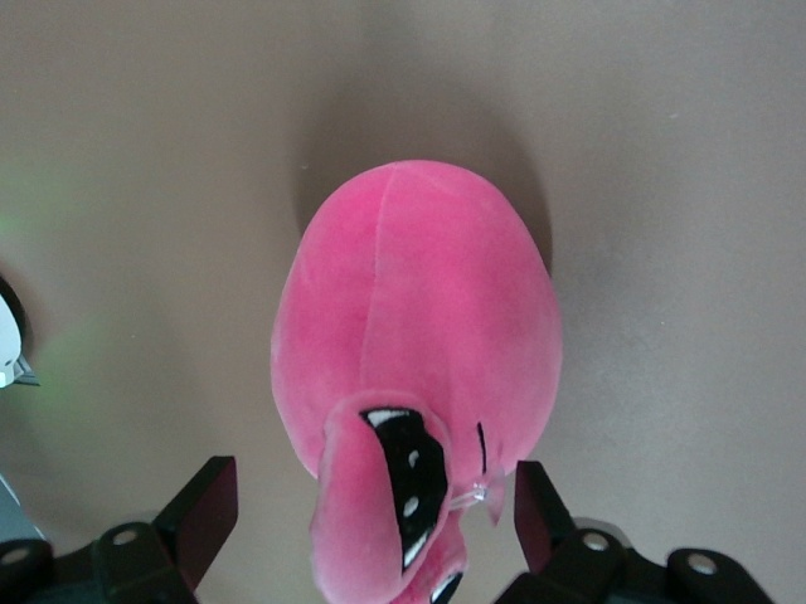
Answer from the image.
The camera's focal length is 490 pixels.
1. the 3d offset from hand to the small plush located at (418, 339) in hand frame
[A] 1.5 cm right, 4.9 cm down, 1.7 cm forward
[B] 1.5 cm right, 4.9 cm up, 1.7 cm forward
B
